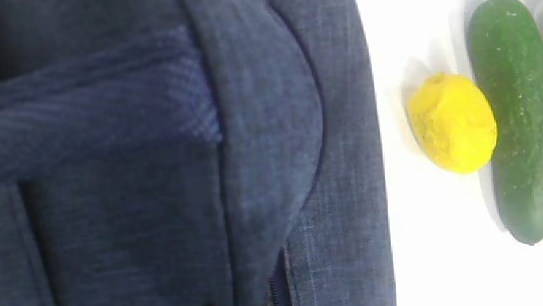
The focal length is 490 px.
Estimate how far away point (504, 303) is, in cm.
37.1
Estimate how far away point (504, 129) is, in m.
0.313
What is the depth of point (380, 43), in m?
0.324
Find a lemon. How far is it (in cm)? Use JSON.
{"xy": [452, 122], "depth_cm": 30.2}
